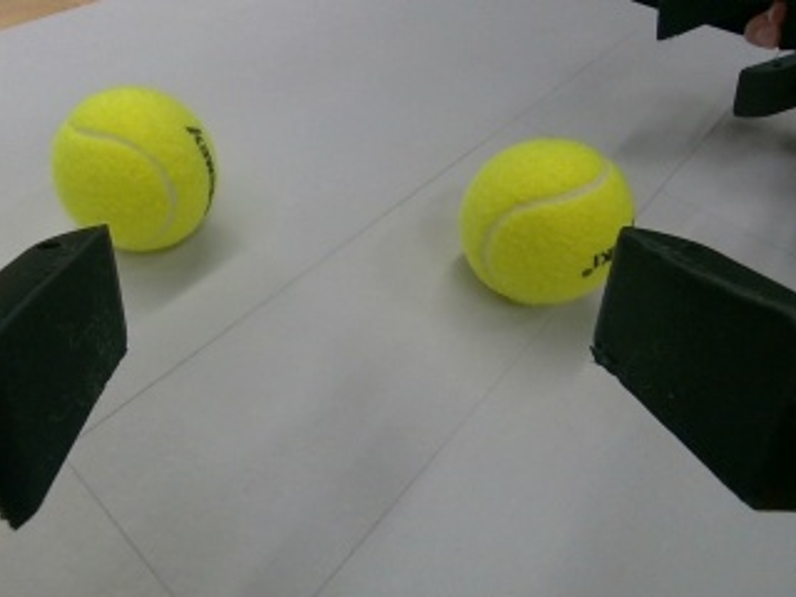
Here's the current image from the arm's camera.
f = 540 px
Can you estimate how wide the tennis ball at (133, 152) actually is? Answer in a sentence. That'd be about 2.4in.
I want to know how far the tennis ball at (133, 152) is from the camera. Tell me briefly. Somewhere near 7.8in.
